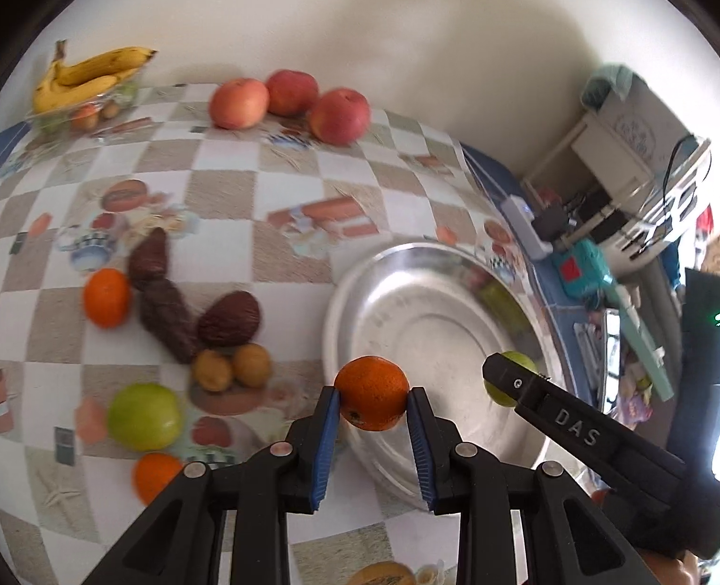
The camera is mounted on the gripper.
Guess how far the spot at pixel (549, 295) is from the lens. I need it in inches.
13.9 in
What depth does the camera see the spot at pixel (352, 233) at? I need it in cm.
26.4 cm
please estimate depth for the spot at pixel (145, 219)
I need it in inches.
7.5 in
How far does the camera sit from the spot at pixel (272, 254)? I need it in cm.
22.4 cm
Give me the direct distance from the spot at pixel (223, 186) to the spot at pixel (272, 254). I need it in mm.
88 mm
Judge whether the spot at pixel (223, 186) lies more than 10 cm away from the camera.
yes
